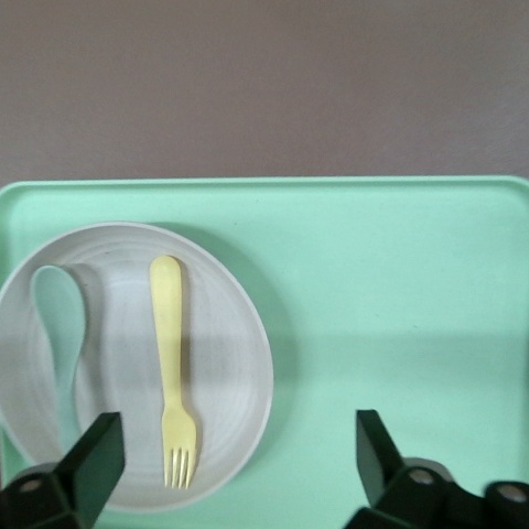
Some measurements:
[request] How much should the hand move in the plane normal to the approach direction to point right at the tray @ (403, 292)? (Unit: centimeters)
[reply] right: 10.0, up: 2.9
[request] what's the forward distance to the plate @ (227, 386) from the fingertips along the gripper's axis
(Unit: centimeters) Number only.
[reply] 12.8
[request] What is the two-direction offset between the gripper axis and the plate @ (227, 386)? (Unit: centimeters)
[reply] left: 1.6, down: 3.8
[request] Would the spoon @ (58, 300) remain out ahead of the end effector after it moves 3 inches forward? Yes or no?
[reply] Yes
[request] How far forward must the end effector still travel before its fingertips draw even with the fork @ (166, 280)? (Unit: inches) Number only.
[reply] 5.0
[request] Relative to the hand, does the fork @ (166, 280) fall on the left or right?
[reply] left
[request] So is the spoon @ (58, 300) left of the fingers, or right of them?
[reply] left
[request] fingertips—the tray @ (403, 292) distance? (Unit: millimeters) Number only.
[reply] 157
